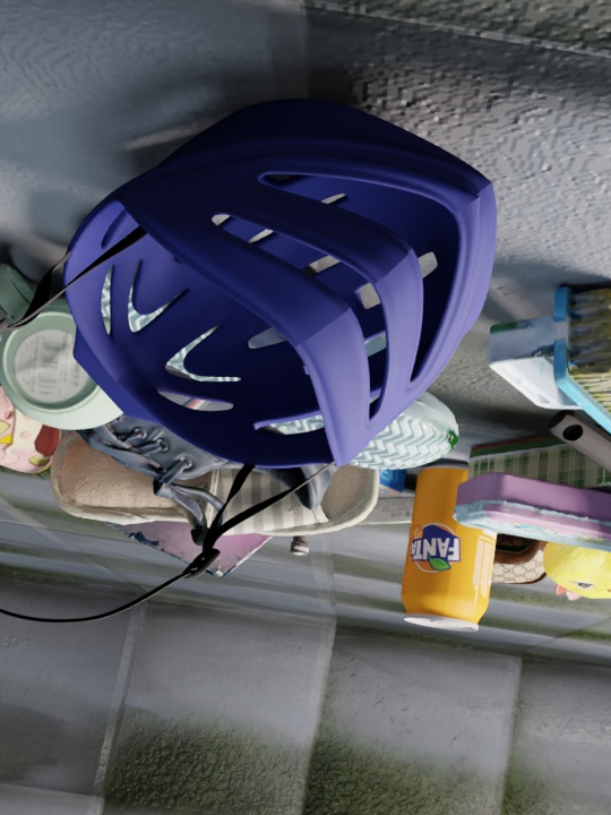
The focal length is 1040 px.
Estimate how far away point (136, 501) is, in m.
0.813
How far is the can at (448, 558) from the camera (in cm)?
94.6
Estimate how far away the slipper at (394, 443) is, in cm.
59.1
